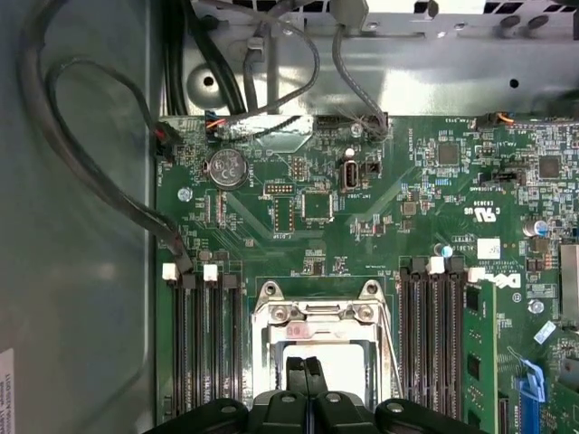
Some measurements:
Depth of the spot at [17, 306] from the viewer?
around 3.8 in
Tell me how far it is between the spot at [147, 383] and the spot at [125, 250].
around 3.0 in
The spot at [506, 92] to the spot at [17, 306], how far?
around 10.2 in
Which one's nearer, the spot at [506, 92] or the spot at [125, 250]?
the spot at [125, 250]
Q: distance between the spot at [435, 52] and the spot at [332, 51]?
around 2.5 in
Is distance camera to the spot at [545, 287] smaller than 5 in?
no
